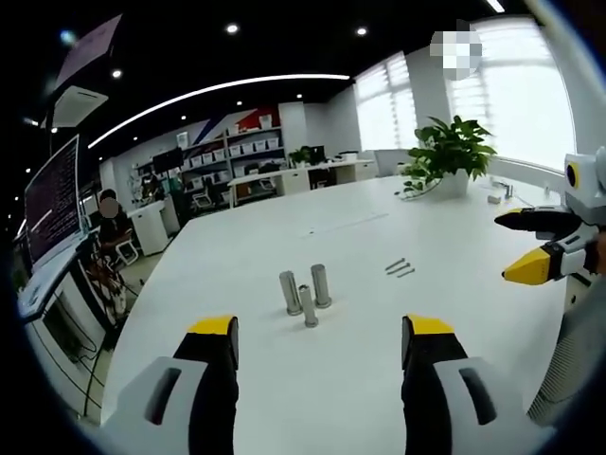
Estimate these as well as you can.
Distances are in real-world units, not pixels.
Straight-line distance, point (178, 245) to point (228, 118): 5.44m.
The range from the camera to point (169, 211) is 3.04m.
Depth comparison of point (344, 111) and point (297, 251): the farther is point (344, 111).
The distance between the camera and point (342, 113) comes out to 4.76m.
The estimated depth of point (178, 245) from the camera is 0.60m.
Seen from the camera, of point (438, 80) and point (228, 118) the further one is point (228, 118).
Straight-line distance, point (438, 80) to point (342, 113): 3.31m.
